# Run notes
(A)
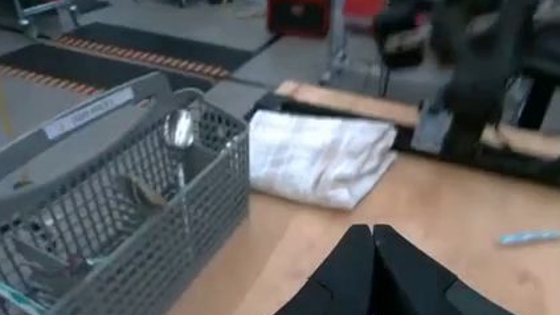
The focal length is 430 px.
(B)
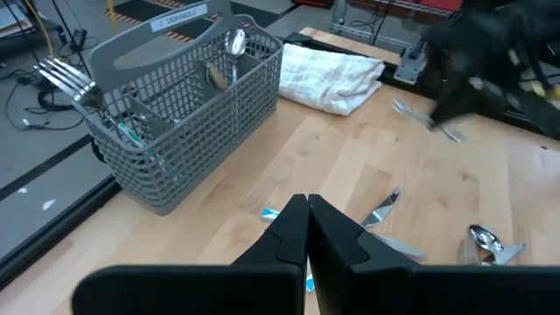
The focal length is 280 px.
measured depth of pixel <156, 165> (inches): 13.1
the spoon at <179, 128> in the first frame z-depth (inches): 20.3
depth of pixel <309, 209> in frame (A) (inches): 23.8
